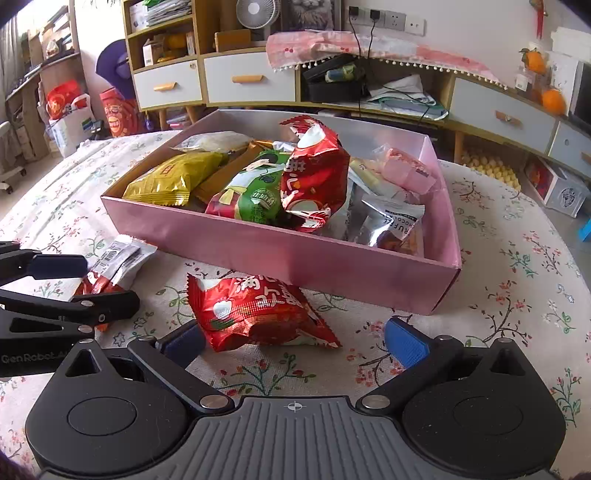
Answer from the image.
Input: Looking at this photo, is point x=339, y=357 farther from the camera than point x=509, y=157?
Output: no
Input: Guess how far point x=359, y=324 is from the lens. In mm, please. Leave out the unit.
Output: 154
Input: Which of point x=460, y=304 or point x=261, y=154 is the shorter distance from the camera?
Output: point x=460, y=304
Input: Less than 460mm from the camera: is that where point x=501, y=80 is?
Output: no
Input: I need to know if point x=257, y=94 is closer than 480mm to the camera.
Output: no
Input: Measure the straight-line distance from point x=359, y=324 to point x=501, y=80. In mm, please. Leave out the unit.
Output: 1070
Input: Estimate how far point x=460, y=304 lies from point x=261, y=154 in the physical scene. In mm, please. Leave out the unit.
Output: 184
